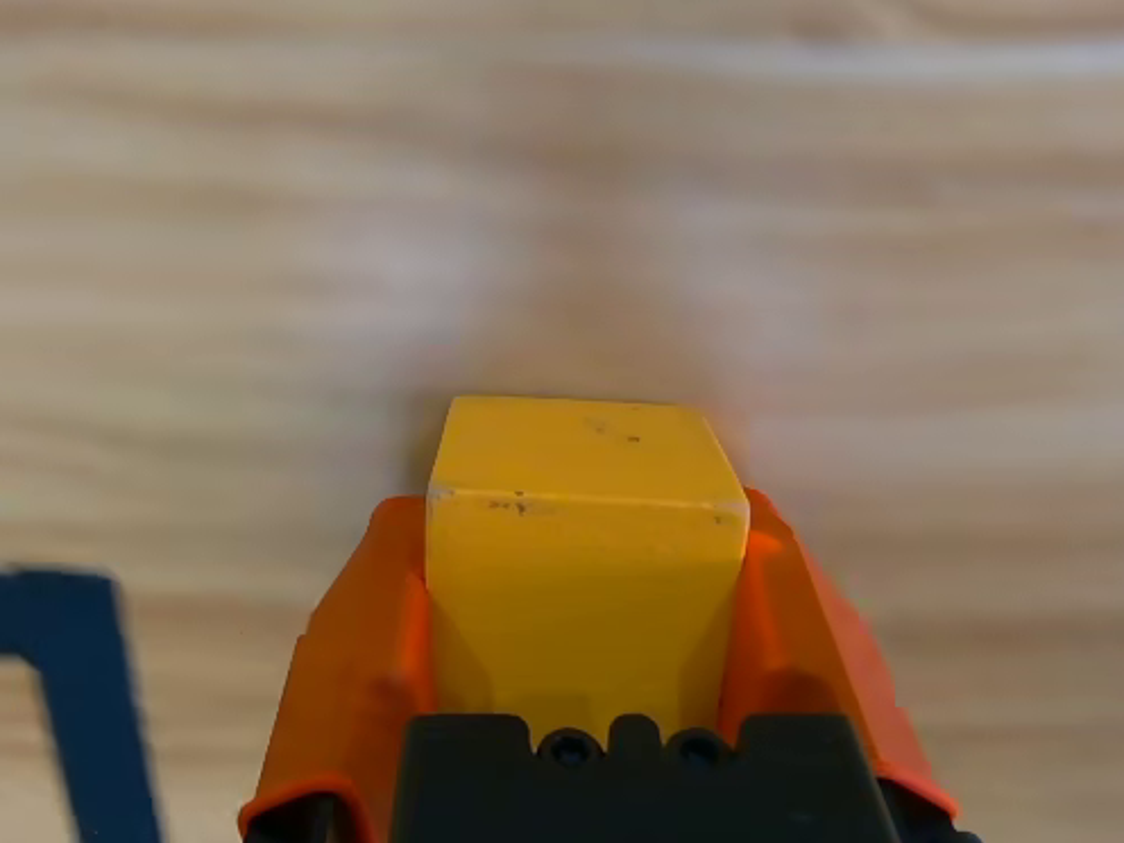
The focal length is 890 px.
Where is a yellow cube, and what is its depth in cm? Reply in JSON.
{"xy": [585, 520], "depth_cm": 11.3}
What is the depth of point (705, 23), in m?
0.124
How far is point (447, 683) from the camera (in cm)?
12.4
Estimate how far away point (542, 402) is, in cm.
14.3
